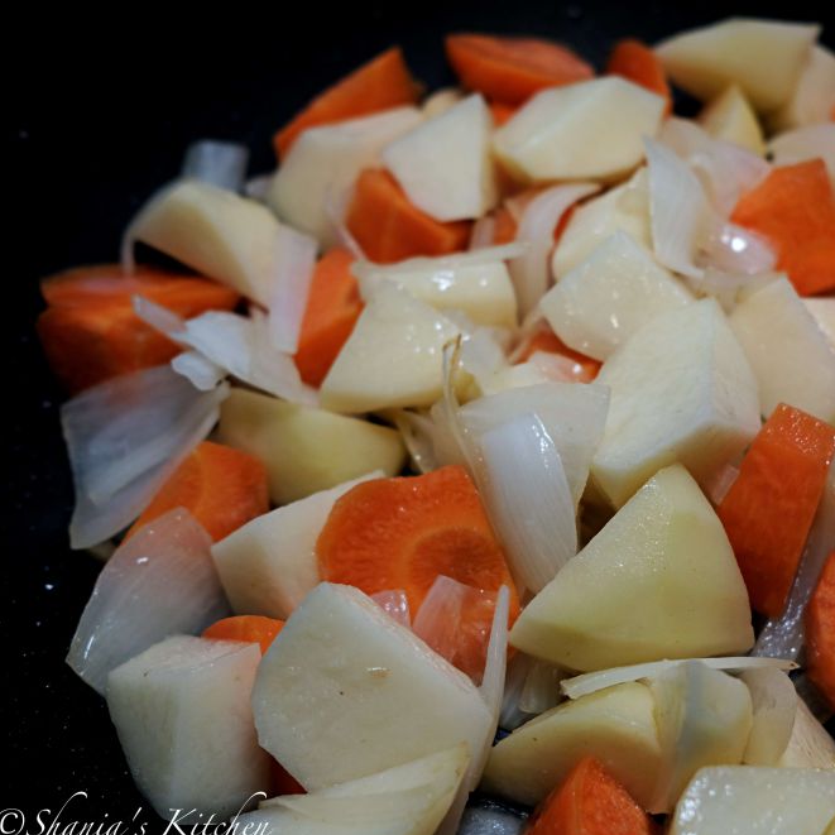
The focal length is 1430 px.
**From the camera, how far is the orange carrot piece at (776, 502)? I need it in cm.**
Estimated at 21.6 cm.

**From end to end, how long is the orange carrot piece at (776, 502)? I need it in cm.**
Roughly 3.0 cm at its longest.

